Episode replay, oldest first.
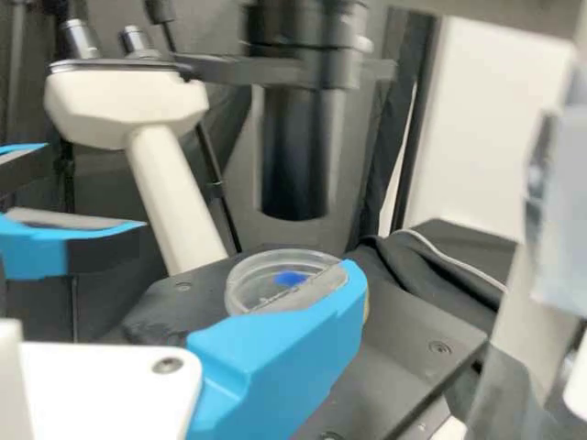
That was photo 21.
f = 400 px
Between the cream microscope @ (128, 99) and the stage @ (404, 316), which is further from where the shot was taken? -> The cream microscope, by depth.
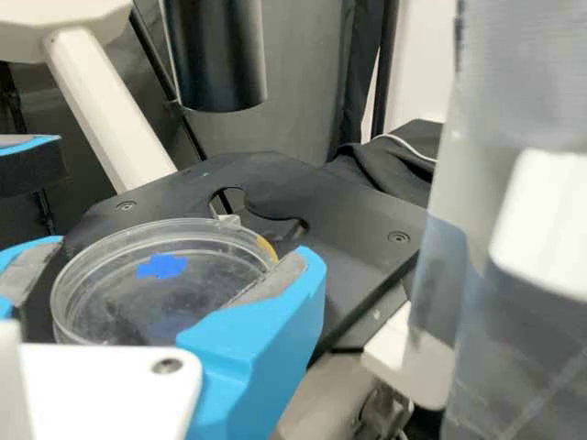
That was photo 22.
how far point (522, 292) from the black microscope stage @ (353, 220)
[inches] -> Somewhere around 6.2 inches.
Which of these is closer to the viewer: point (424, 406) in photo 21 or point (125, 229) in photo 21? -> The closer one is point (424, 406) in photo 21.
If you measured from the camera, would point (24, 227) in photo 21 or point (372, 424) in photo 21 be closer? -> Closer: point (372, 424) in photo 21
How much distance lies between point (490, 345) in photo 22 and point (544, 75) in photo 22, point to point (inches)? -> Best guess: 3.0 inches.
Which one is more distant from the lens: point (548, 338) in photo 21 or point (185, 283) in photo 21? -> Point (185, 283) in photo 21, it's more distant.
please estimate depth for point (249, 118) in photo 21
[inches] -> About 39.5 inches.
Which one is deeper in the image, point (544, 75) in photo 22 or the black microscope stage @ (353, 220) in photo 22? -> My answer is the black microscope stage @ (353, 220) in photo 22.
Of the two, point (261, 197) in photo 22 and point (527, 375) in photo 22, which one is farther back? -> Point (261, 197) in photo 22, I'd say.
